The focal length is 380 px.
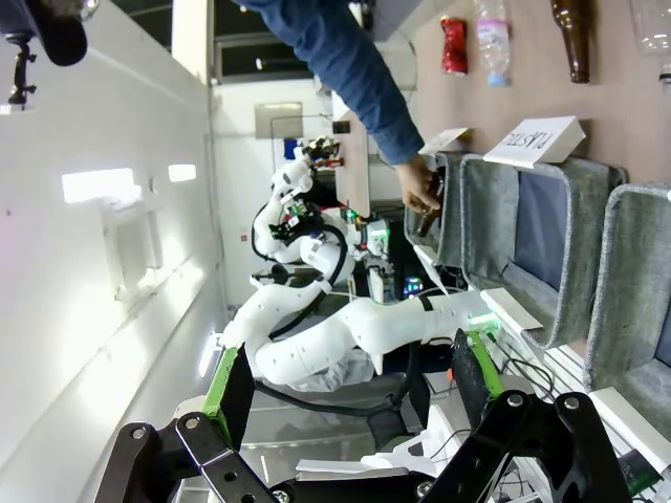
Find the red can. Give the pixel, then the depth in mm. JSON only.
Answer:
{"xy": [452, 45], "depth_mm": 682}

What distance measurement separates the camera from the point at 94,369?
1955 mm

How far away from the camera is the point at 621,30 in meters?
0.292

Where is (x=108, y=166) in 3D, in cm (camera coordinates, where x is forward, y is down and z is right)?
(244.9, -69.2, -169.8)

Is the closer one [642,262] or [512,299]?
[642,262]

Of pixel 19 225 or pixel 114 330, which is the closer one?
pixel 19 225

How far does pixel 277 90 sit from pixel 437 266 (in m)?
5.586

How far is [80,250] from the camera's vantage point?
2005 mm

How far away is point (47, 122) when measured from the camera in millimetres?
1656

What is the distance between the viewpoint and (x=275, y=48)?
17.863 feet

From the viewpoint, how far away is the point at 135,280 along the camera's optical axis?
277.7 cm

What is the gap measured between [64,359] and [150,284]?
4.898 ft

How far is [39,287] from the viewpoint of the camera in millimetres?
1553

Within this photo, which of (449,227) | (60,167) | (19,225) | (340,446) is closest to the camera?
(449,227)

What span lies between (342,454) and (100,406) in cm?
215.0

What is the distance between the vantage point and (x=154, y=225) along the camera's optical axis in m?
3.258

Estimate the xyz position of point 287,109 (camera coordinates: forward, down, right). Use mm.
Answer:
(5636, -2333, -749)

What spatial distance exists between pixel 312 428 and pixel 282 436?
309mm
